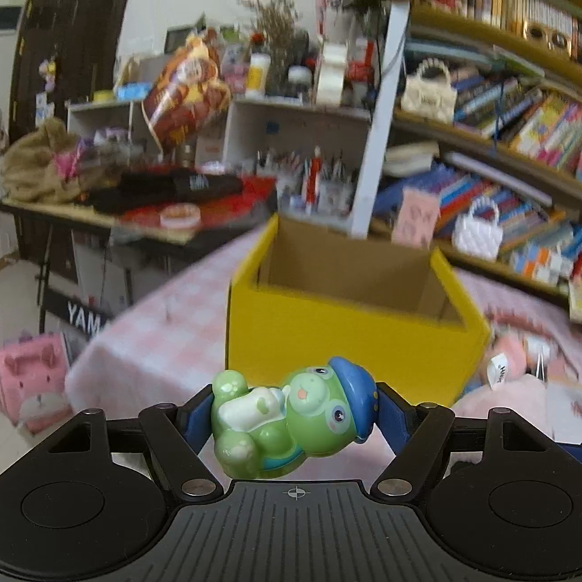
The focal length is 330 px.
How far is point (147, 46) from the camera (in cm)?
95.1
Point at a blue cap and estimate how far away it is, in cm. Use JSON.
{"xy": [357, 383], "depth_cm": 12.6}
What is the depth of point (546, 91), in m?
0.53
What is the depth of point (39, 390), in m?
0.72
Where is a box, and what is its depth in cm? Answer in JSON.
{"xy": [391, 301], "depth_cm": 52.0}
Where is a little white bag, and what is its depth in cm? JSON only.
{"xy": [476, 237], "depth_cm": 71.8}
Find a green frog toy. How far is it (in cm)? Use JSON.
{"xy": [265, 431], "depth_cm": 11.7}
